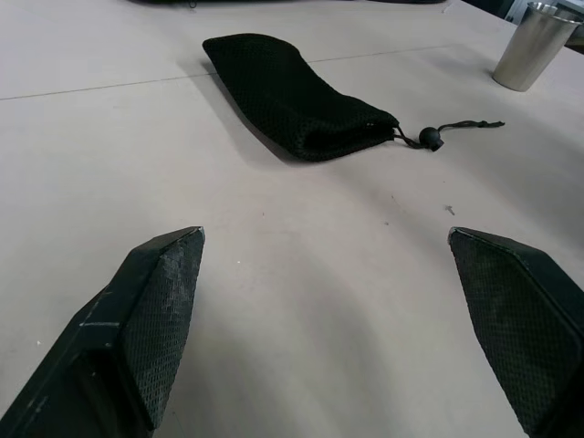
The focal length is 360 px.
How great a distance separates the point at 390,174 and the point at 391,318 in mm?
114

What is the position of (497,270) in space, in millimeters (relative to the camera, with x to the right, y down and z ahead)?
(45, 11, 78)

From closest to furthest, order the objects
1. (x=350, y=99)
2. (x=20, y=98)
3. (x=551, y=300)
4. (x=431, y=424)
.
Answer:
(x=551, y=300), (x=431, y=424), (x=20, y=98), (x=350, y=99)

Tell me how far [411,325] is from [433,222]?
0.266ft

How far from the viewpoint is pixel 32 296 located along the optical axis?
13.2 cm

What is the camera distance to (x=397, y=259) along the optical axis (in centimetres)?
18.6

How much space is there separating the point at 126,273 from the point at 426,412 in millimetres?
117

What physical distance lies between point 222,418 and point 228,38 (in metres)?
0.28

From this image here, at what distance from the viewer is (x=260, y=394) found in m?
0.12

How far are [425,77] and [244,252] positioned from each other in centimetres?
32.4

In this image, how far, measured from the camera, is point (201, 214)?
0.595ft

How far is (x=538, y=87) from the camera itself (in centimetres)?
44.5

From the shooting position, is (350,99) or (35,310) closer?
(35,310)

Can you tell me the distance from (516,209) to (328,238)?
0.475ft

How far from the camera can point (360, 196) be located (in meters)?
0.22

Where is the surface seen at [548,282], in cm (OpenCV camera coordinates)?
(4.8, 1.2, 6.6)

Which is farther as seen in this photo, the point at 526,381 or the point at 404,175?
the point at 404,175

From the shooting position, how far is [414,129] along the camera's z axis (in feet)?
0.96

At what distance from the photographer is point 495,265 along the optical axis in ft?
0.26

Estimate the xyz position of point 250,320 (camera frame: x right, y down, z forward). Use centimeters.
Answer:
(-1.7, 4.0, 14.5)

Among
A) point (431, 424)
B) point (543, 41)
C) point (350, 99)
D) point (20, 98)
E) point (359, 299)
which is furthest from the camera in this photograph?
point (543, 41)

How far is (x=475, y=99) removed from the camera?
1.219ft

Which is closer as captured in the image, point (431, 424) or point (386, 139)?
point (431, 424)
